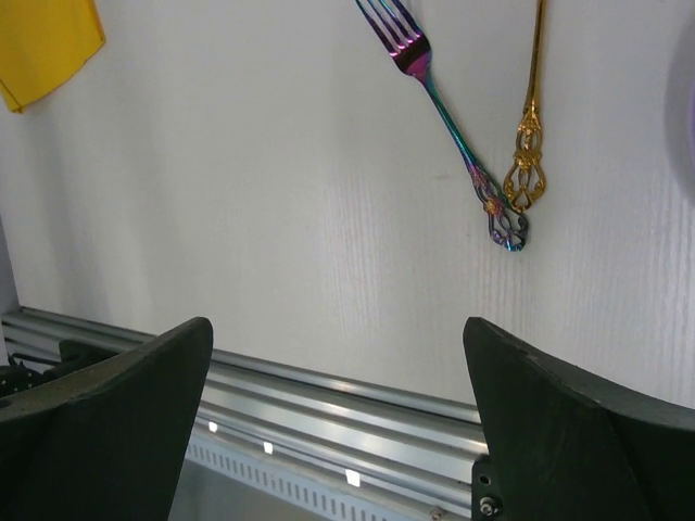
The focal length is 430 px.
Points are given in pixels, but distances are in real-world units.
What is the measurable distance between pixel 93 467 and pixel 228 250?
0.353 meters

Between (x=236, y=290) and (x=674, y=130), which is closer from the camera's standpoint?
(x=674, y=130)

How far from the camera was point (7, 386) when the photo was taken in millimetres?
472

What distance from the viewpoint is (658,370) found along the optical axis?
256mm

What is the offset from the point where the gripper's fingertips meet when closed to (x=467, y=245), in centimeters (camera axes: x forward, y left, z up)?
(15.1, -8.8, 3.3)

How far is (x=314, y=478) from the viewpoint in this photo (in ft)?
1.370

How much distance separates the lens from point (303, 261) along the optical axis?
376 millimetres

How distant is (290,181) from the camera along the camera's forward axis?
0.366 metres

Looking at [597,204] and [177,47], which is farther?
[177,47]

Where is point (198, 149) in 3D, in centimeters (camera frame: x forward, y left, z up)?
(41.3, 14.5, 11.2)

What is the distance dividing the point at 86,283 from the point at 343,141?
44.3cm

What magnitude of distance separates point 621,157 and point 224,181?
32.0 cm

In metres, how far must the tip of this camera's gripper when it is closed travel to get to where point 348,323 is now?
0.220

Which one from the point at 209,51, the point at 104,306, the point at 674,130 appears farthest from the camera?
the point at 104,306

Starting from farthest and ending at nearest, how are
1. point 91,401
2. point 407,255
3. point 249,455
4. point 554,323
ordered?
point 249,455 > point 407,255 > point 554,323 > point 91,401

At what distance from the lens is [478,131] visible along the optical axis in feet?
0.921

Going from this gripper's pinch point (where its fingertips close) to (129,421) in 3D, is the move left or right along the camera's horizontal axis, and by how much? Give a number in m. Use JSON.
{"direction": "left", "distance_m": 0.043}

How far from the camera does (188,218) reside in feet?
1.448

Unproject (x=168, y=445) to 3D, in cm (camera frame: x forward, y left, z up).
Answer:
(11.1, 4.7, -4.8)

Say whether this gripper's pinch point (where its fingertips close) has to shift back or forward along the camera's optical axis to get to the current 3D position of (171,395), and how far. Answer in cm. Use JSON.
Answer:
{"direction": "back", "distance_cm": 3.7}

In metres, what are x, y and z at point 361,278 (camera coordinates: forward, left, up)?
(0.350, -0.011, -0.012)

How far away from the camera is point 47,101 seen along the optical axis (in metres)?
0.529

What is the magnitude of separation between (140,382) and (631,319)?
0.900 ft

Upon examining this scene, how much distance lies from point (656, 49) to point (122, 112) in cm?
47.7

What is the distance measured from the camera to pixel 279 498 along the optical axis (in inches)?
17.99

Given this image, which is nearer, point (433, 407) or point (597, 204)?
point (597, 204)

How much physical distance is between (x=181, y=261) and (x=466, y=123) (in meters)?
0.327
